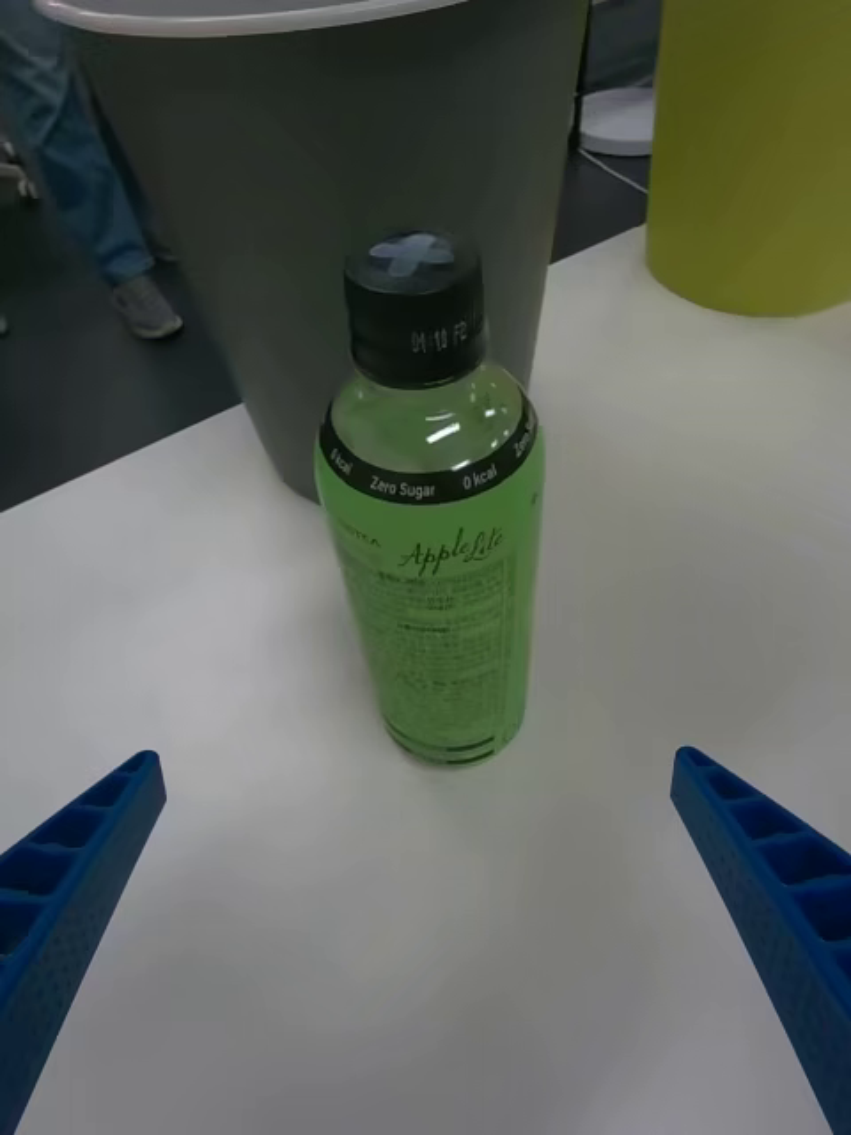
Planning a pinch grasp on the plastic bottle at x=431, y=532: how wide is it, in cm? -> 5.8 centimeters
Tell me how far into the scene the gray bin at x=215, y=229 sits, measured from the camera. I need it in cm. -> 25.5 centimeters
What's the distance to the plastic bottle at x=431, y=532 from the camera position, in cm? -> 17.0 centimeters
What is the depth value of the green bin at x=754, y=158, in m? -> 0.395 meters
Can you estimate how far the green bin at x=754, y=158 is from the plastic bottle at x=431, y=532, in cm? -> 37.1 centimeters
